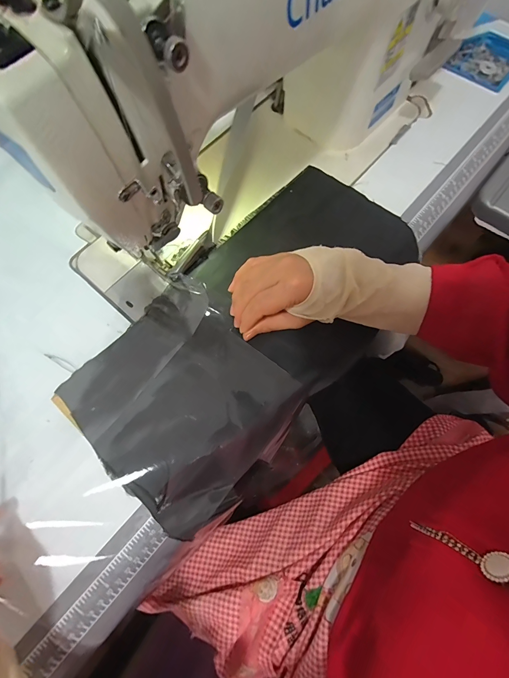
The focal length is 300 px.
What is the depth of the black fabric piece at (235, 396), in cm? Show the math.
Edge pixels: (111, 477), (397, 218)
True span ~ 41.2 cm
Apparent span = sqrt((397 - 111)**2 + (477 - 218)**2) = 386 px
Distance from the camera = focal length * true span / apparent span = 300 * 41.2 / 386 = 32.0 cm
